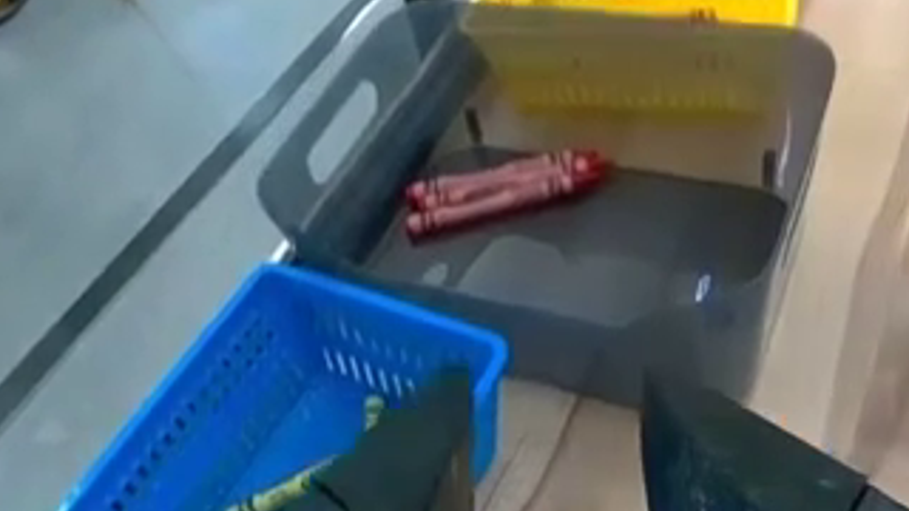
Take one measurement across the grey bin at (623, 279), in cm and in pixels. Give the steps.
Real size: about 20.8 cm
Edge pixels: (308, 116), (790, 237)
Size in pixels = sqrt((790 - 308)^2 + (237 - 116)^2) = 497 px
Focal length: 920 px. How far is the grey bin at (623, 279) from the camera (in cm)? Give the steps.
Distance = focal length * real size / size in pixels = 920 * 20.8 / 497 = 38.5 cm
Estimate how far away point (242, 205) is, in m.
1.76
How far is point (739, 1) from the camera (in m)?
0.48
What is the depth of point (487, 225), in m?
0.42
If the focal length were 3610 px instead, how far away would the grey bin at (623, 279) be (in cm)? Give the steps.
Distance = focal length * real size / size in pixels = 3610 * 20.8 / 497 = 151.1 cm
